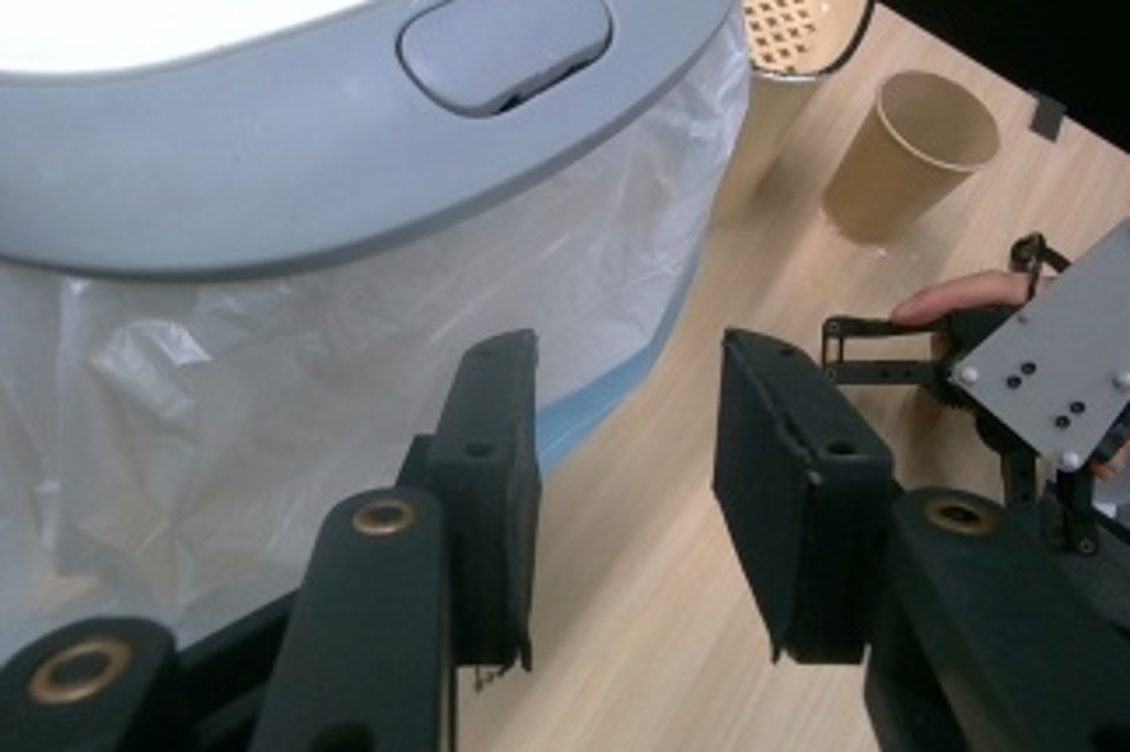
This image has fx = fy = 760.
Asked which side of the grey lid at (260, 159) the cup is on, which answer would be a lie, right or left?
left

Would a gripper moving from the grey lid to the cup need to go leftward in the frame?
no

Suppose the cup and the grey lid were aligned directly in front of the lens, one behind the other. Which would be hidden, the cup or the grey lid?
the cup

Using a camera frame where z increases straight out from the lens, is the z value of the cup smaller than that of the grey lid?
no

